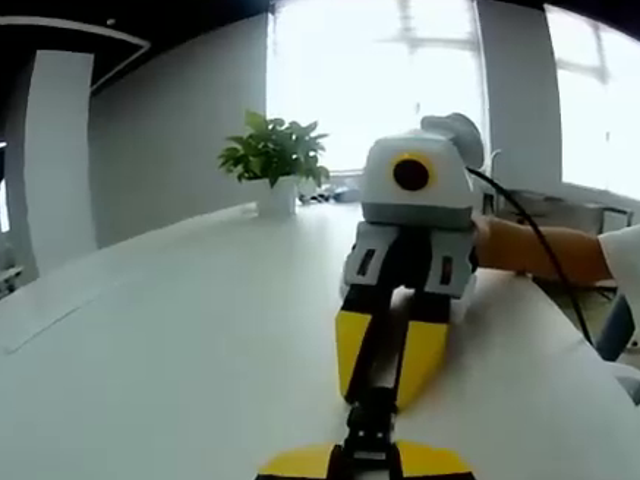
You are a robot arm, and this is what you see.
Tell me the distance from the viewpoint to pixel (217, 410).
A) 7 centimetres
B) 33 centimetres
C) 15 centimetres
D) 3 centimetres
C
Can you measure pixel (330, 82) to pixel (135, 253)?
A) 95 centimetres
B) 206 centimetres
B
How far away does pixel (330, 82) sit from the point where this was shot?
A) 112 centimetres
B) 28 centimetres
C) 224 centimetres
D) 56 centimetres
C
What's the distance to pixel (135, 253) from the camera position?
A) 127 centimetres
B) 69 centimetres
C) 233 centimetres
B
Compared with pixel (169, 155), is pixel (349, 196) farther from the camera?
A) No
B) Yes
A
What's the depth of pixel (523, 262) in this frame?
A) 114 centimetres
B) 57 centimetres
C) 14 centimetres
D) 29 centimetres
D
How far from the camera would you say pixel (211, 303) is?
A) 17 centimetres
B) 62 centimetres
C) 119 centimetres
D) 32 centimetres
D
